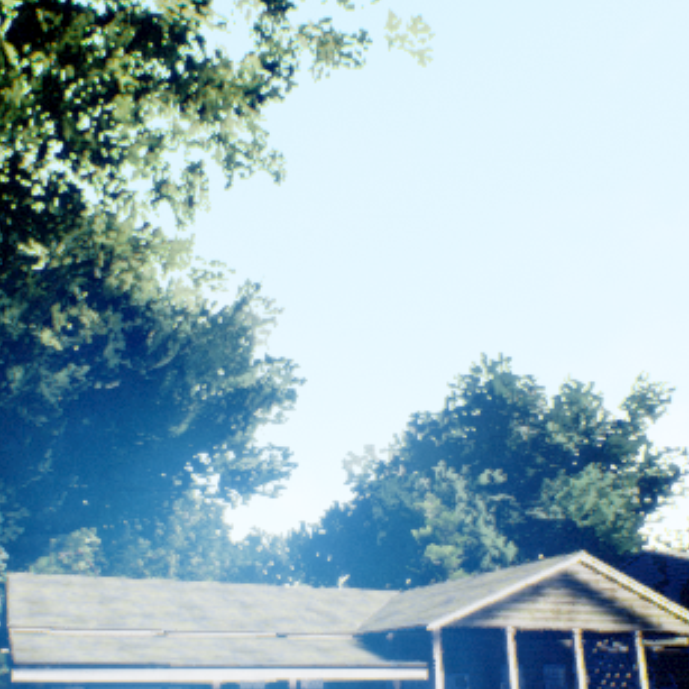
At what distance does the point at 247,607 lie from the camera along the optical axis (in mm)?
23079

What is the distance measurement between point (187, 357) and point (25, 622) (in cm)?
3606

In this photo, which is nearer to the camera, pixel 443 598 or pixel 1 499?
pixel 443 598

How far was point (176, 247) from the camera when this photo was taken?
14706 millimetres

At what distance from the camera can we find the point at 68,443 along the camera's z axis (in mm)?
47433

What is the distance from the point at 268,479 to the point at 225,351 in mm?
9748

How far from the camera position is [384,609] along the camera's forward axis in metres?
25.0

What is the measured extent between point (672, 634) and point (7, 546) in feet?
139

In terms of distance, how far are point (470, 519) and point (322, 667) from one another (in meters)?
37.3

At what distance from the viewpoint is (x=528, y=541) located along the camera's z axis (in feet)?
176

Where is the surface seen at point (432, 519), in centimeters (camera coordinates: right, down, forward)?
(602, 1244, 4885)

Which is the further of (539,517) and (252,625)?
(539,517)

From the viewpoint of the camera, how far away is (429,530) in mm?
47459

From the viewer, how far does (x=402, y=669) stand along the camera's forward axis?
17709 millimetres

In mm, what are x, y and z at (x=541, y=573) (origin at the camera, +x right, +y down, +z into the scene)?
(5762, 6806, 20440)

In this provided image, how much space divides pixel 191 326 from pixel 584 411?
34478mm

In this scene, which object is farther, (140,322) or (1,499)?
(140,322)

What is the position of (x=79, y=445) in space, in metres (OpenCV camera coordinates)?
(-18.06, 7.10, 47.56)

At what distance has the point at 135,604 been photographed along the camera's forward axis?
2131 centimetres

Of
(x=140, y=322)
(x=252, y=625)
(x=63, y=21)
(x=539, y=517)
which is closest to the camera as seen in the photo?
(x=63, y=21)

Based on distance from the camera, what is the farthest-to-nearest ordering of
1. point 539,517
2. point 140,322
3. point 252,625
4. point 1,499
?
point 539,517 → point 140,322 → point 1,499 → point 252,625

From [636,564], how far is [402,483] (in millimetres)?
19303

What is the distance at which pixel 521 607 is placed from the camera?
66.5ft
